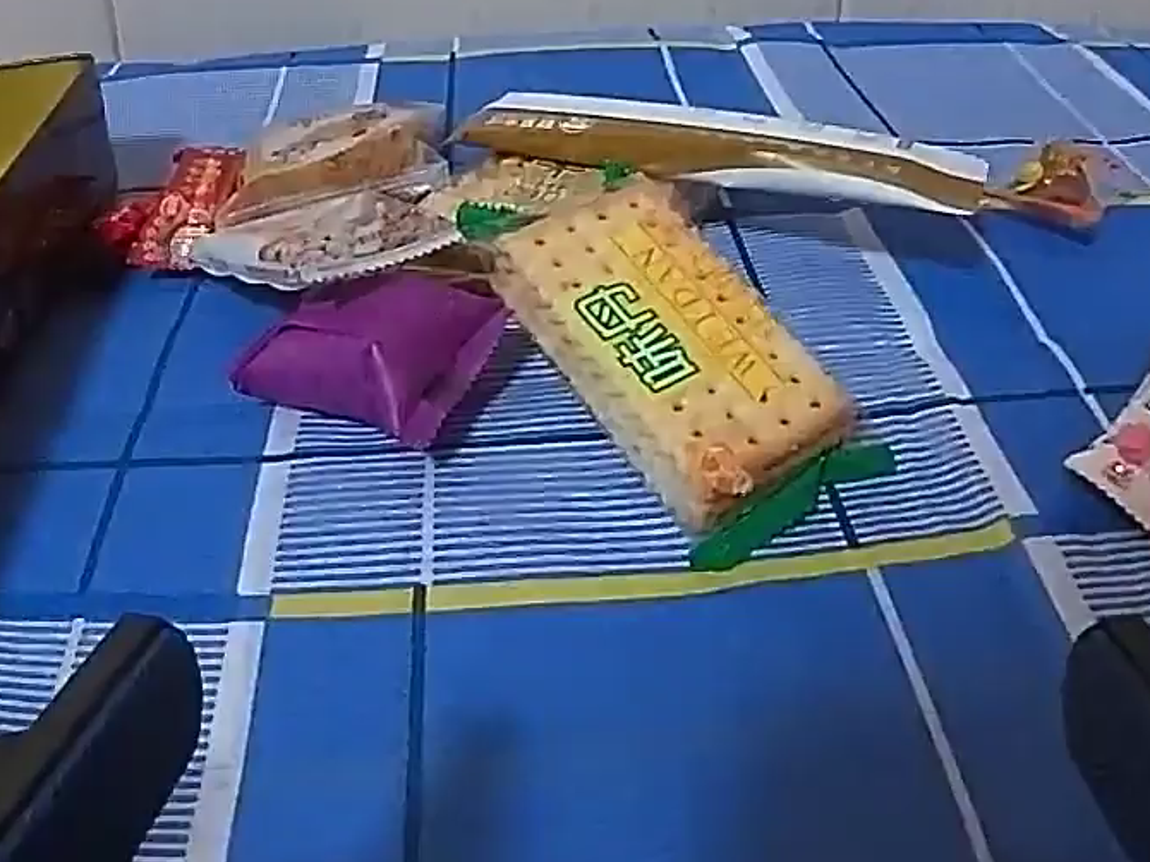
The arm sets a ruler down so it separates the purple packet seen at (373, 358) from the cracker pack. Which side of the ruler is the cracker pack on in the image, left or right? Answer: Right.
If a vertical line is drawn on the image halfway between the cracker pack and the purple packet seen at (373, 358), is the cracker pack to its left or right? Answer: Right.
